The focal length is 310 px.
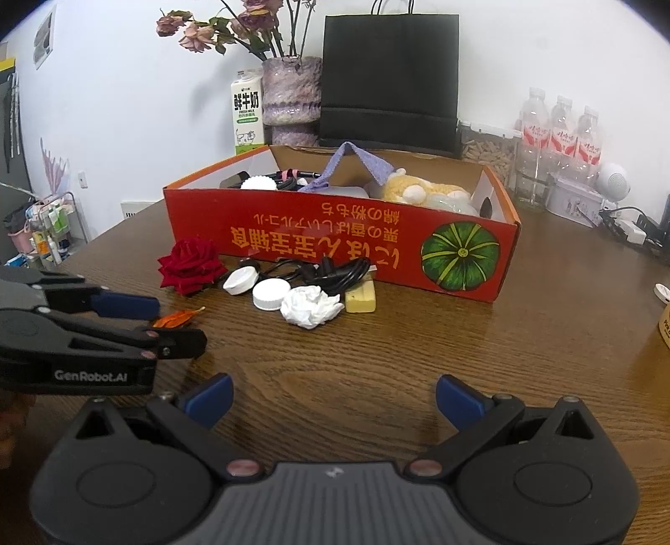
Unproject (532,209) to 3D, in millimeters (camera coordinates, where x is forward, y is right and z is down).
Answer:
(433, 331, -156)

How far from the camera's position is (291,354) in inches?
7.59

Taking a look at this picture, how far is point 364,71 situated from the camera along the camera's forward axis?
0.444 m

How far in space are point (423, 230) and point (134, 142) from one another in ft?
3.807

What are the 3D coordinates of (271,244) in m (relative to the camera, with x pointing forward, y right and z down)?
(0.267, -0.056, -0.051)

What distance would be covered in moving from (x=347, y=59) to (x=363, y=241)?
44.3cm

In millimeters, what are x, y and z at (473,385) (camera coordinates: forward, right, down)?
(169, 82, 50)

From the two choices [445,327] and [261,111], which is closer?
[445,327]

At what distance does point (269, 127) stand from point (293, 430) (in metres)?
0.669

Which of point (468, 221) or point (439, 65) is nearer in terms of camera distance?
point (468, 221)

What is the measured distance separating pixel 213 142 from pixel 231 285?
2.422ft

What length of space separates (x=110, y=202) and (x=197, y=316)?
135.0 centimetres

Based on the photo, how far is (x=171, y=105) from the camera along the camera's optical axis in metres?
0.725

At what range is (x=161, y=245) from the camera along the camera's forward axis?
32.6 cm

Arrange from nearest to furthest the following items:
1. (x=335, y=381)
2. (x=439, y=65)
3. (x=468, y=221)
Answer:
(x=335, y=381)
(x=468, y=221)
(x=439, y=65)

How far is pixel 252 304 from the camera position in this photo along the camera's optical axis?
0.764 ft

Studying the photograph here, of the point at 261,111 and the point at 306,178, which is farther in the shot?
the point at 261,111

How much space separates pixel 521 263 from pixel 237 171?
36.3 centimetres

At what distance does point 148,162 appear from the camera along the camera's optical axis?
2.907ft

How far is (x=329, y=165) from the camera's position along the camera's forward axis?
1.020 ft

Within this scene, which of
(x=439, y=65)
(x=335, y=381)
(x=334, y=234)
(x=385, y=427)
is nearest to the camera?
(x=385, y=427)

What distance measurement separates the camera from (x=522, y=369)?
176mm

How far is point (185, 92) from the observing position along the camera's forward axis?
0.689 m
